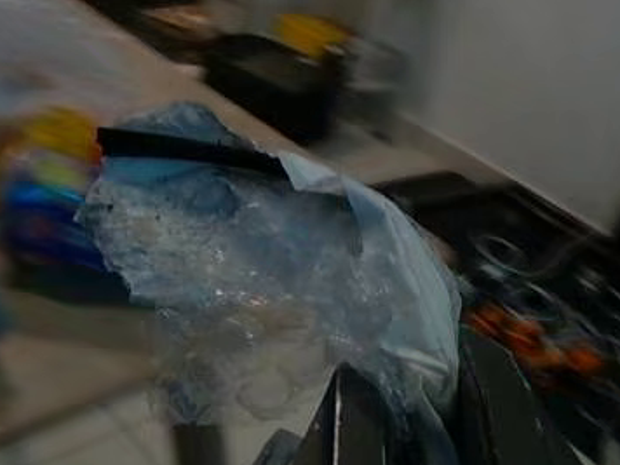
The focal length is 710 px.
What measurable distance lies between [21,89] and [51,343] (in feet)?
0.538

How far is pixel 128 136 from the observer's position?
0.433 ft

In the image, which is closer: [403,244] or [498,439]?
[498,439]

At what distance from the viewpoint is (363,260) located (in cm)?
10.9

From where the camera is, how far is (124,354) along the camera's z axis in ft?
1.117

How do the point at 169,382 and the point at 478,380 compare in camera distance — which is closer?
the point at 478,380

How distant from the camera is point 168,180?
0.430 feet

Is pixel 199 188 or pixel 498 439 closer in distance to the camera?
pixel 498 439

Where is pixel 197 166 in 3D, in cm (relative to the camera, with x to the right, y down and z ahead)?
(-2.0, -1.2, 13.0)

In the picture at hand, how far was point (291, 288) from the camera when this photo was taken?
0.373 feet

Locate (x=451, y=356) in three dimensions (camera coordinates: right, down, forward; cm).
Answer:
(1.9, 1.6, 9.1)

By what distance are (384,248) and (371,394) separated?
30mm

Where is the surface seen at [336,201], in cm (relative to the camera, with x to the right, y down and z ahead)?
(0.5, -0.5, 12.0)

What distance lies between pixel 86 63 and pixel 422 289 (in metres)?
0.376

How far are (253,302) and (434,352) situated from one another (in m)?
0.036

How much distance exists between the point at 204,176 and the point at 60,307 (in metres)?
0.249

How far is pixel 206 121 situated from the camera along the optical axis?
140mm

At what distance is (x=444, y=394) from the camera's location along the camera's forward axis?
8.8 cm

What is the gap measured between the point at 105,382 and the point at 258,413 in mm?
224

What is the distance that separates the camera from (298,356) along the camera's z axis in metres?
0.110

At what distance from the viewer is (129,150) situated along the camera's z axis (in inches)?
5.21
